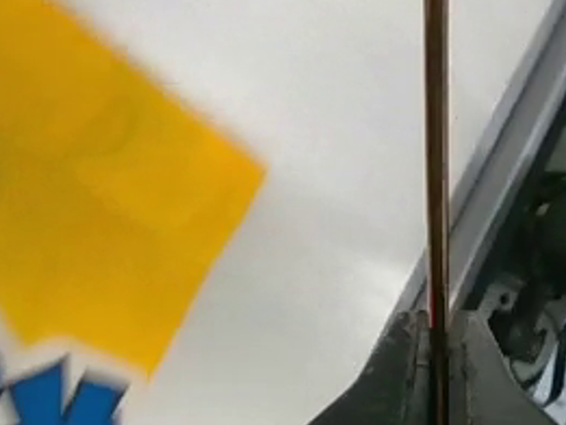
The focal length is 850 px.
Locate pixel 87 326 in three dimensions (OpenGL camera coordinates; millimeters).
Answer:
(-66, -40, -308)

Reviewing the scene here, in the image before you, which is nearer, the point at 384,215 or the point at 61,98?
the point at 61,98

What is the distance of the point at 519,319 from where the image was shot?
429mm

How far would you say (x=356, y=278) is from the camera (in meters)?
0.380

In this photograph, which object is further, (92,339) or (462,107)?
(462,107)

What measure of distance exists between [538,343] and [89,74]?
0.882 feet

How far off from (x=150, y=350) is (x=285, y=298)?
0.062m

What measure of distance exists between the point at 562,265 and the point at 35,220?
25.0cm

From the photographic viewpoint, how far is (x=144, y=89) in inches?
12.29

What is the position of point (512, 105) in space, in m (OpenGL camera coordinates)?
(0.119, 0.056, -0.430)

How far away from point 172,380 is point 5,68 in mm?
126

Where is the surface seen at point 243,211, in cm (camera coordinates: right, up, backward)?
(-1.4, 0.0, -34.0)

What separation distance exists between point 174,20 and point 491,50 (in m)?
0.174

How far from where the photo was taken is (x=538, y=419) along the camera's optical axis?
0.301 ft

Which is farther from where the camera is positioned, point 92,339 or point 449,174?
point 449,174

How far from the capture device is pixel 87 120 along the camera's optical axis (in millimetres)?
302

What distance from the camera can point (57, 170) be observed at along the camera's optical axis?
29.8 cm

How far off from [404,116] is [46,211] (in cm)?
16.7

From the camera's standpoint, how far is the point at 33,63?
0.953ft

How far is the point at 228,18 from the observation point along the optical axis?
33.2 centimetres

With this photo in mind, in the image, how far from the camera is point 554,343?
17.75 inches
